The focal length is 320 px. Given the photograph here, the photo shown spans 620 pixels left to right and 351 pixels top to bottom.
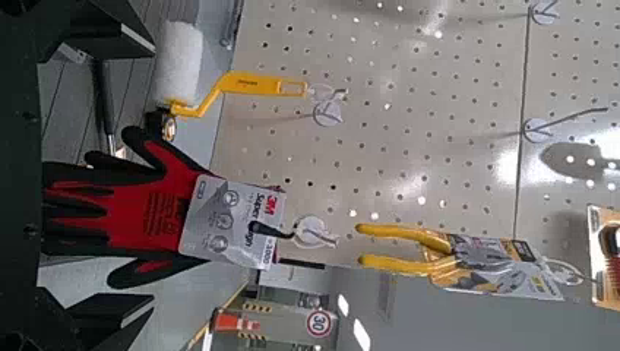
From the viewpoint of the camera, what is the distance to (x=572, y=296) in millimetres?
388

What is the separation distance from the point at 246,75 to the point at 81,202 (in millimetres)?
197

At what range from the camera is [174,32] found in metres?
0.31

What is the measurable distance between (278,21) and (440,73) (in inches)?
9.08

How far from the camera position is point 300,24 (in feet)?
1.40

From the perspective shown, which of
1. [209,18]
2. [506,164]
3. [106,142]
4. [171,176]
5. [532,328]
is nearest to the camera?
[171,176]

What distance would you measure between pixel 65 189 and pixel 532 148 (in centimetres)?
53.4

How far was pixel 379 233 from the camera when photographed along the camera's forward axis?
0.32m

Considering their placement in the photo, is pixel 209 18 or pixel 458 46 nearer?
pixel 458 46

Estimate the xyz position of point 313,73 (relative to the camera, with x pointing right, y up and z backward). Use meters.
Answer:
(0.003, 0.137, -0.417)

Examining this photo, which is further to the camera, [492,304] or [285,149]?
[492,304]

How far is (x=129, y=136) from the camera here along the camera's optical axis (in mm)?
281

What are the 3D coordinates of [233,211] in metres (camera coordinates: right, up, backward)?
(-0.073, -0.032, -0.296)

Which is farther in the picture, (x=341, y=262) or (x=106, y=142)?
(x=106, y=142)

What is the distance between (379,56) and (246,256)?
0.31m

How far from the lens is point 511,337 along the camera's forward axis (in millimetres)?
3827

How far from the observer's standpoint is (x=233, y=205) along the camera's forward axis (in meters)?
0.30

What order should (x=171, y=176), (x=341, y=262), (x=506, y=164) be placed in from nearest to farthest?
1. (x=171, y=176)
2. (x=341, y=262)
3. (x=506, y=164)

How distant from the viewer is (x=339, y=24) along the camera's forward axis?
1.406 ft

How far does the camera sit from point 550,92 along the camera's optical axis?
1.419 feet

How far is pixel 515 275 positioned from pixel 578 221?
0.18 m

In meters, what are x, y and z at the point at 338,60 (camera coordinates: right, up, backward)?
(0.036, 0.156, -0.422)

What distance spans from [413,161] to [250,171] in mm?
208
